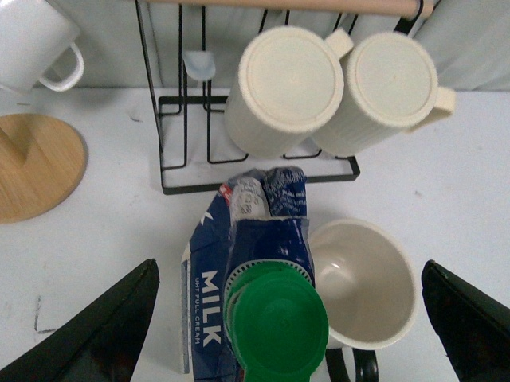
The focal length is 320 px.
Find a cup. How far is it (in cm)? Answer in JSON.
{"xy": [366, 278], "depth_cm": 29.2}
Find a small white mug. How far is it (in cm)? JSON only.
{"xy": [36, 44], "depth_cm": 22.3}
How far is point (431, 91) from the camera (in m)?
0.235
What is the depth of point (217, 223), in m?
0.178
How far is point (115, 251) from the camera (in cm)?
29.8
